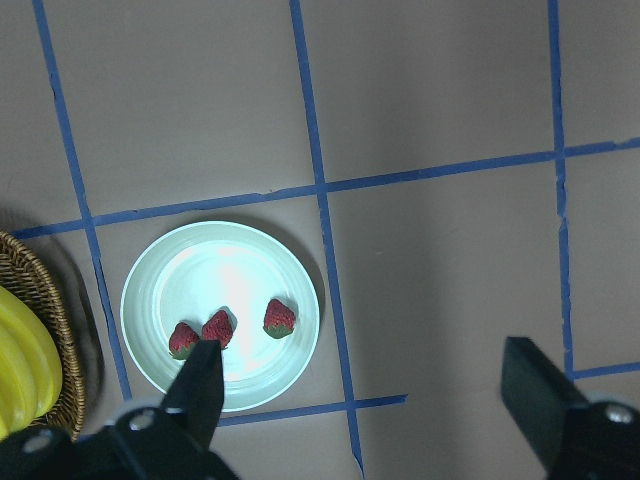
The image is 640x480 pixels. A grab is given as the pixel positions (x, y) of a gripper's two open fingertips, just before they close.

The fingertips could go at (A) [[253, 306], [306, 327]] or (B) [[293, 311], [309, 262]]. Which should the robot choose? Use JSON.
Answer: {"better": "A", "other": "finger_hits_object"}

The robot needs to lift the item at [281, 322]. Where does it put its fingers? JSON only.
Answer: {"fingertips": [[255, 310], [304, 322]]}

